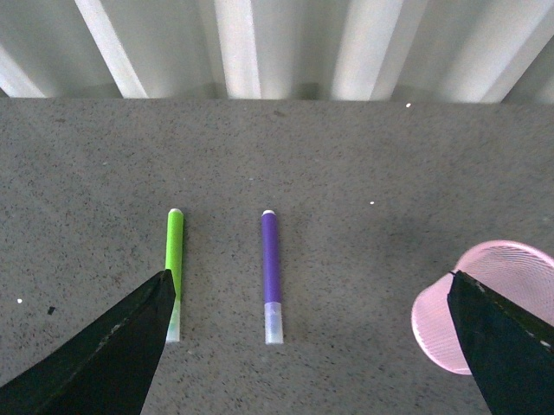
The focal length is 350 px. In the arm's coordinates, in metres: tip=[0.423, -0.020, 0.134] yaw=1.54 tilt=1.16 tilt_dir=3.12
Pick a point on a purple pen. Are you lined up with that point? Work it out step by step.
Purple pen: at (272, 290)
Where the gripper would land if lowered straight down: (286, 400)
Error right in the picture ≈ -0.013 m
Error up in the picture ≈ 0.090 m
Picture right, in the arm's axes = (cos(yaw), sin(yaw)) = (cos(1.54), sin(1.54)) = (0.031, 1.000)
Picture up, in the arm's axes = (-sin(yaw), cos(yaw)) = (-1.000, 0.031)
Move = error right × picture right + error up × picture up = -0.013 × (0.031, 1.000) + 0.090 × (-1.000, 0.031) = (-0.090, -0.010) m
New position = tip + move = (0.423, -0.020) + (-0.090, -0.010) = (0.333, -0.030) m
Distance to move = √((-0.090)² + (-0.010)²) = 0.091 m
Lined up (within 0.02 m)? 0.091 ≥ 0.02, so no
